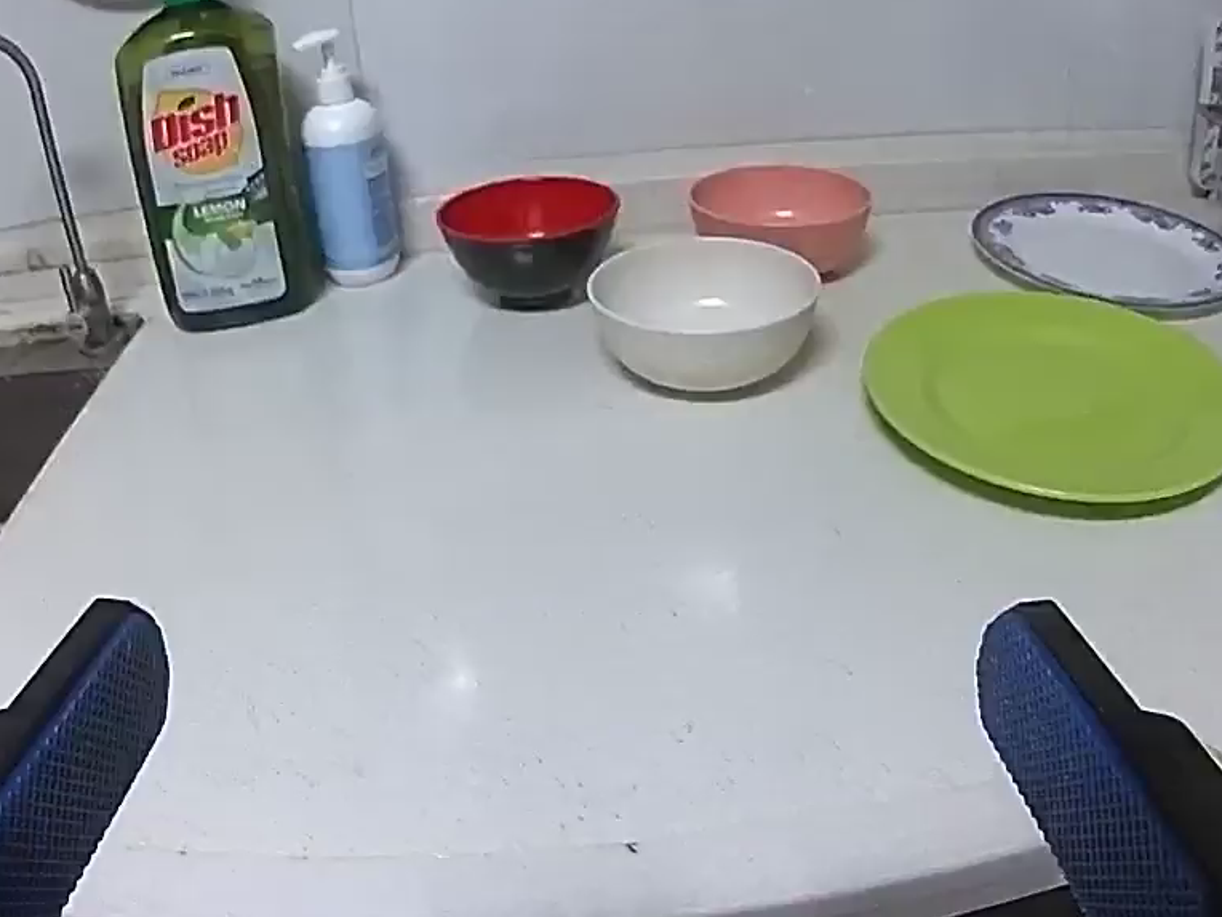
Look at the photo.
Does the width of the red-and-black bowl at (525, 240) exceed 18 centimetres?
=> no
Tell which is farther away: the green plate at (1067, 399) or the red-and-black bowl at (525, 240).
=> the red-and-black bowl
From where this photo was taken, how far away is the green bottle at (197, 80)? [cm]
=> 56.3 centimetres
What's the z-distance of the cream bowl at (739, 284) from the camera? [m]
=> 0.570 metres
